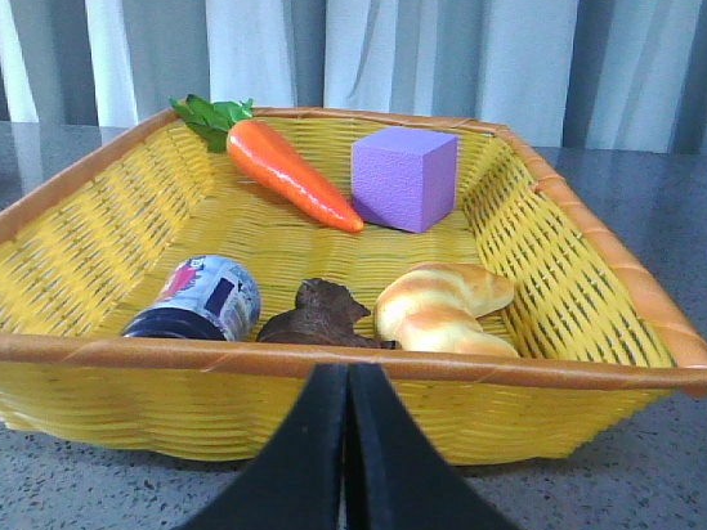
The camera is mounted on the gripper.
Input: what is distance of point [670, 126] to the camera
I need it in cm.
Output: 72.6 centimetres
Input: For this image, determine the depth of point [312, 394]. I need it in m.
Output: 0.099 metres
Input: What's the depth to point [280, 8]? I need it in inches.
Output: 27.4 inches
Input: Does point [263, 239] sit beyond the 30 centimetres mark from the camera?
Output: Yes
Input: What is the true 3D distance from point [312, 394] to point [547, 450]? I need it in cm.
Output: 18.7 centimetres
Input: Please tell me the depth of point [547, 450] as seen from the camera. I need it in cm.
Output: 25.7 centimetres
